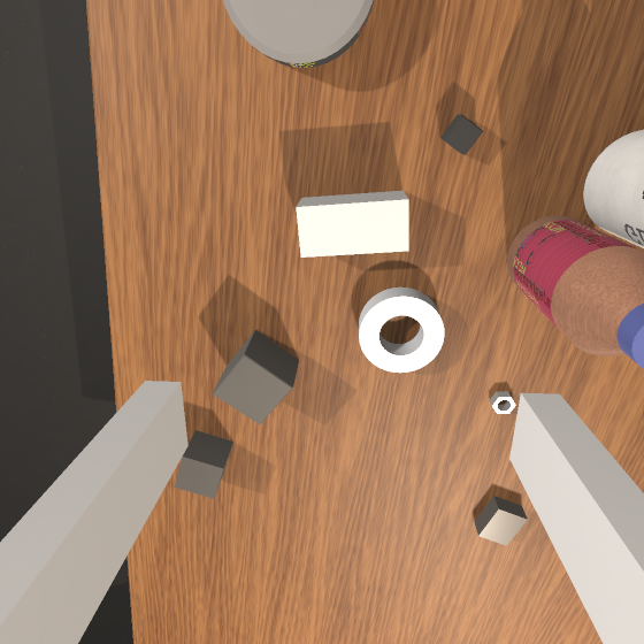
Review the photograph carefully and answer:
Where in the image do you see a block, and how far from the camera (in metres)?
(353, 223), 0.291 metres

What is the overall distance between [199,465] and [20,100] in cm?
118.6

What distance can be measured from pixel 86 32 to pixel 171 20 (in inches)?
40.23

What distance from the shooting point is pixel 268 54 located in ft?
0.86

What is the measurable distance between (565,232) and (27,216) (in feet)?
4.50

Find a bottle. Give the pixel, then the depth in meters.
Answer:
[583,284], 0.234 meters

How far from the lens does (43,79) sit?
111.6 cm

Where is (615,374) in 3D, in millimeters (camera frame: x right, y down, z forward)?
(228, 41, 363)

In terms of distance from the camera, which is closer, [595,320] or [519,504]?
[595,320]

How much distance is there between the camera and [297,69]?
29.2cm

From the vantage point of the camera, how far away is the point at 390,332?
360 mm

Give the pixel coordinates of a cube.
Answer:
(258,377)

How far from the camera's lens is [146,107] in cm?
30.6

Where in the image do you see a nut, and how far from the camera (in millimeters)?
(504,407), 376 millimeters

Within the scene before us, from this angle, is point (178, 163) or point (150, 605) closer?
point (178, 163)

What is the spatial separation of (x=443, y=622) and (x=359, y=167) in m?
0.47

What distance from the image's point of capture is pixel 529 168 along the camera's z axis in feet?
1.01

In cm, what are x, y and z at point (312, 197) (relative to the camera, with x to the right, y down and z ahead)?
(-0.7, -8.6, 32.1)

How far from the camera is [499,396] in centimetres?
36.8

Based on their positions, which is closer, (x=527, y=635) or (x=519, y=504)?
(x=519, y=504)

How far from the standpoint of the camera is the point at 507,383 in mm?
372
